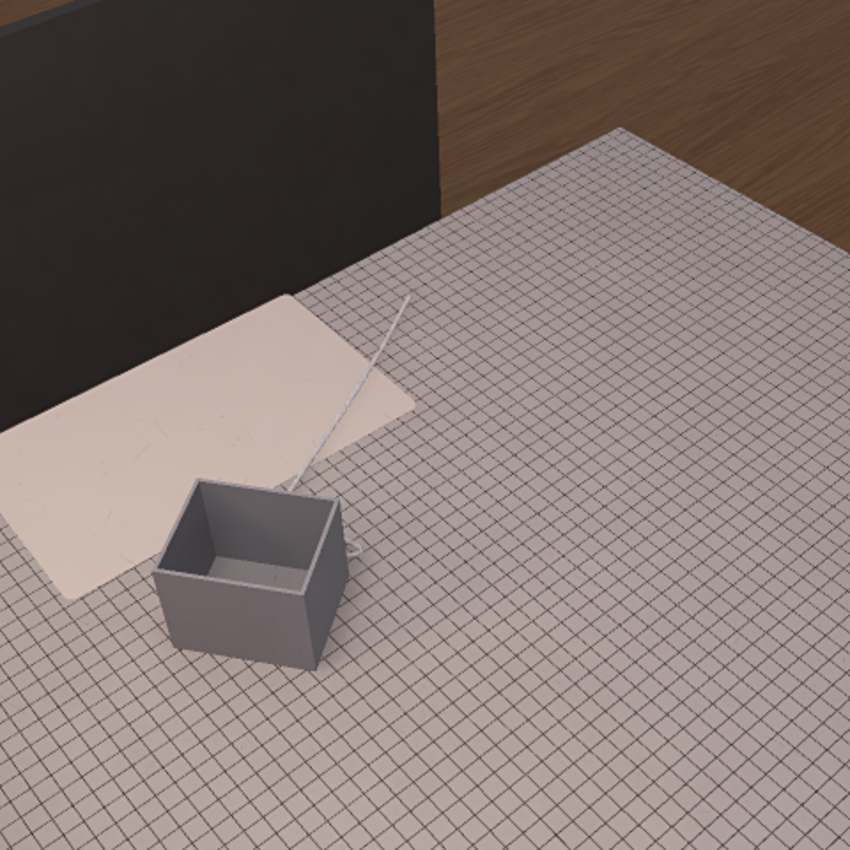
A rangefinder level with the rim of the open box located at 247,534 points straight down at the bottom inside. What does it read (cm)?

8.9

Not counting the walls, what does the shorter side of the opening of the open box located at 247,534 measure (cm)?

8.8

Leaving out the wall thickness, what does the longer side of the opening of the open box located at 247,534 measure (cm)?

10.8

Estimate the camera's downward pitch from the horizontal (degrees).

44

